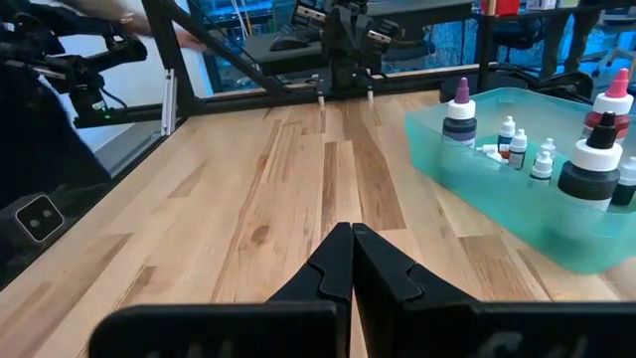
### Determine whether point (x=90, y=293) is positioned at a distance of less than 20 inches from the camera. True or false?
true

### dist point (x=228, y=113) to point (x=90, y=293) (inches)? A rough figure will do. Leave out the unit.
18

### Camera distance of point (x=311, y=215) (inches)? A rough figure will do. Leave out the unit.
14

### Guess how far point (x=397, y=217) is from the lens. Measure in inches. A rough figure will do. Leave out the unit.
13

### Which has more distance from the camera: point (x=228, y=113) or point (x=238, y=229)?
point (x=228, y=113)

### How far back from the lens is point (x=414, y=108) (inches)? A rough figure will do. Leave out the unit.
23

